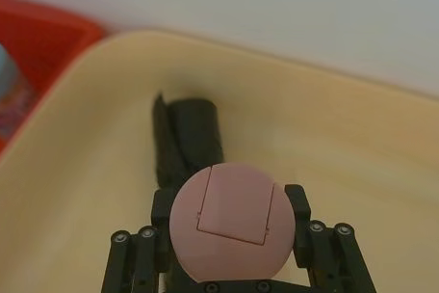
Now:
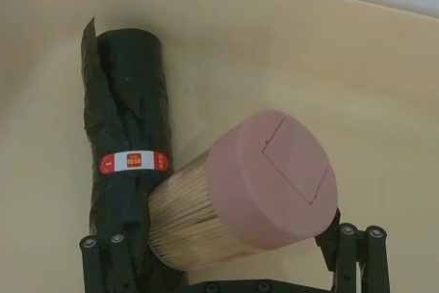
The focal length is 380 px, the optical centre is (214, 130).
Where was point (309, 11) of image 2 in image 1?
[342, 95]
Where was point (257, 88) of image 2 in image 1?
[295, 150]
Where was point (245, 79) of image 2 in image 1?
[285, 142]
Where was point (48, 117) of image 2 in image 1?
[120, 165]
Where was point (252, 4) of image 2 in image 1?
[296, 86]
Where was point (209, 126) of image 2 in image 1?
hidden
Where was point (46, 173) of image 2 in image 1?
[118, 213]
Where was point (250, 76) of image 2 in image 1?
[289, 140]
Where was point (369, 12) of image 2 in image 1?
[390, 99]
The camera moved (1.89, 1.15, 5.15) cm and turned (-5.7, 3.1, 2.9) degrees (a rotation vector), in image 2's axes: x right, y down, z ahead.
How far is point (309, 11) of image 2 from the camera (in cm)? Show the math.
Same point in image 1: (342, 95)
Lens distortion: small
With the camera's turn undone = (342, 95) rotated by (5.7, -3.1, -2.9) degrees = (318, 51)
Shift in y = 51 − 11 = 40 px
Pixels from centre = 51 − 130 = -79 px
Depth = (focal length × move down − pixels from centre × move ahead) / shift = (380 × 1.15 − (-79) × 5.15) / 40 = (437 − (-406.85)) / 40 = 843.85 / 40 = 21.1 cm
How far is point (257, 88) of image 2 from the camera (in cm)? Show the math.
Same point in image 1: (295, 150)
Lens distortion: small
With the camera's turn undone = (295, 150) rotated by (5.7, -3.1, -2.9) degrees = (274, 109)
Shift in y = 109 − 88 = 21 px
Pixels from centre = 109 − 130 = -21 px
Depth = (focal length × move down − pixels from centre × move ahead) / shift = (380 × 1.15 − (-21) × 5.15) / 21 = (437 − (-108.15)) / 21 = 545.15 / 21 = 26.0 cm
